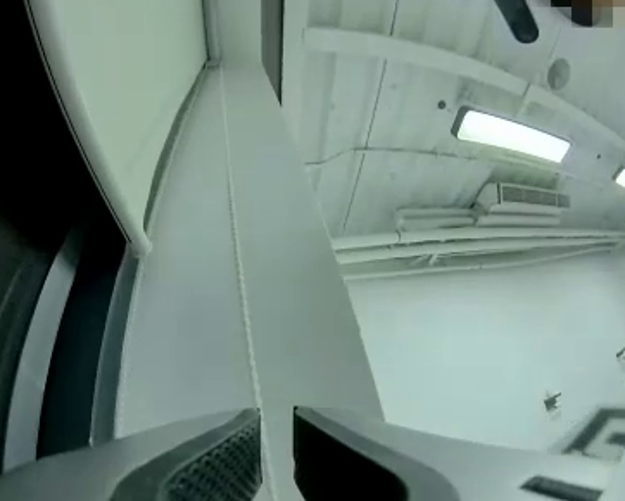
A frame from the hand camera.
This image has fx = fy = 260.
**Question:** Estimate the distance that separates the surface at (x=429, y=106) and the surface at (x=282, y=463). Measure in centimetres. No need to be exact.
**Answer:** Straight line: 193 cm.

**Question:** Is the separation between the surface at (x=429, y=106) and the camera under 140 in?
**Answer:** Yes.

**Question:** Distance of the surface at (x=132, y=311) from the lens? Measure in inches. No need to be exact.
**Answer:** It's roughly 9 in from the lens.

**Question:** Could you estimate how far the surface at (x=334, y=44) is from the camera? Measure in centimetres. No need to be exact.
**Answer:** I'd estimate 104 cm.

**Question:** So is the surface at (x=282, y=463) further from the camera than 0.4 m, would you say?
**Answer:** No.

